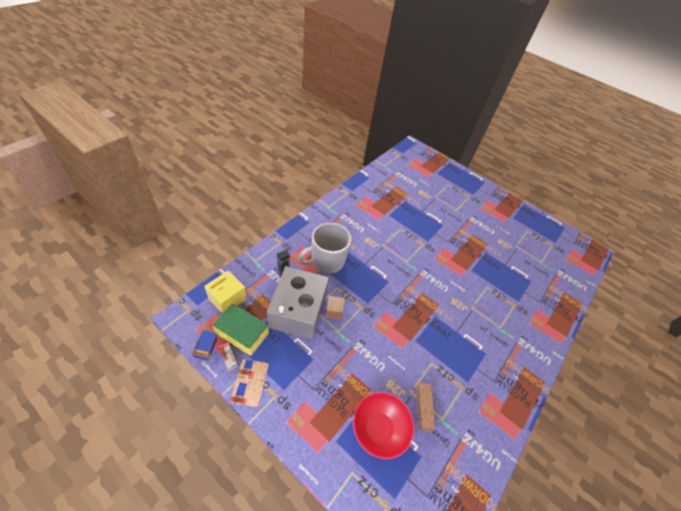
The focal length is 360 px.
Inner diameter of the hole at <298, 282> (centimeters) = 3
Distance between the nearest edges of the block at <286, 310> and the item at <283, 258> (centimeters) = 2
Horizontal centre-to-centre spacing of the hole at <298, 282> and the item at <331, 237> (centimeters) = 14
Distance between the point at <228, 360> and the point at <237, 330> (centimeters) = 6
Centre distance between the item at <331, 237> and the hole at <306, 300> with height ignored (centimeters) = 17
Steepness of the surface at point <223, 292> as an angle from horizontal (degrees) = 0
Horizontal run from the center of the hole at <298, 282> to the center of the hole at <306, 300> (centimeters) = 5
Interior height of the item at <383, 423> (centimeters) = 3
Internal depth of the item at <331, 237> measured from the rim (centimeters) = 9
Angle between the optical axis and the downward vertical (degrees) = 38
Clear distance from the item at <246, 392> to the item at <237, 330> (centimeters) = 1
